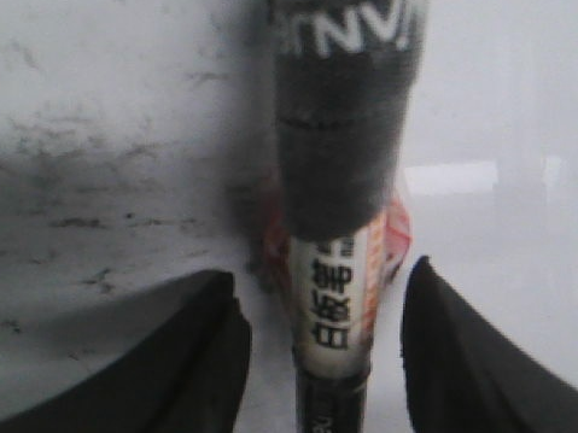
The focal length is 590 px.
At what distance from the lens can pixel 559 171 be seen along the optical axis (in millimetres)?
120

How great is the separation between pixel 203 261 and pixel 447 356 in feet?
0.181

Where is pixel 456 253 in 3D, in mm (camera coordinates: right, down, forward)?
(38, 8, 132)

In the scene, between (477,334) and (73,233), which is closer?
(477,334)

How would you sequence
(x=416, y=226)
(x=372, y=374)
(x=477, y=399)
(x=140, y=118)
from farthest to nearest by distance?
(x=372, y=374), (x=416, y=226), (x=140, y=118), (x=477, y=399)

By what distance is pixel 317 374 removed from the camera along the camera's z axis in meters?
0.114

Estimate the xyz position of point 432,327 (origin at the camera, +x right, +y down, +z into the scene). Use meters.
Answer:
(0.024, 0.019, 0.101)

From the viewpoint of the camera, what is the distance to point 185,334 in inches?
3.69

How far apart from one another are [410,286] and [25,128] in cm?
7.4

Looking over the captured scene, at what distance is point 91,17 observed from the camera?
0.091m

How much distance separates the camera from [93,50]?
9.5cm

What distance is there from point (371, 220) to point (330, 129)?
1.9 centimetres

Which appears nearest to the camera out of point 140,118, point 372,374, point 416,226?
point 140,118

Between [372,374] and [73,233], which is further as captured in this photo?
[372,374]

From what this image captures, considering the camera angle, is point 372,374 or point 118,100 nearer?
point 118,100

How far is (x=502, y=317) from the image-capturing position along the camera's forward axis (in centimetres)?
14.8

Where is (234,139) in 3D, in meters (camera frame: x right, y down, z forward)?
(-0.010, -0.014, 0.107)

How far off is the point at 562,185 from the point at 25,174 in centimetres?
10.5

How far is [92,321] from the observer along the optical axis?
134 millimetres

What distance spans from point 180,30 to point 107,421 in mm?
57

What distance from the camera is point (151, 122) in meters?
0.104

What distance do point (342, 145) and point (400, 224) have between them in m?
0.037

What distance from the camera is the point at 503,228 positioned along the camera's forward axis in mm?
128
